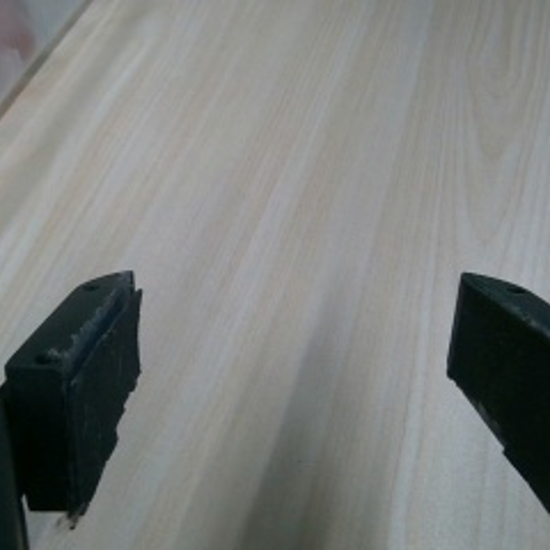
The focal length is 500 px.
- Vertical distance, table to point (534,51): 0.0 centimetres
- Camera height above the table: 14.8 centimetres
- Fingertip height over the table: 4.6 centimetres
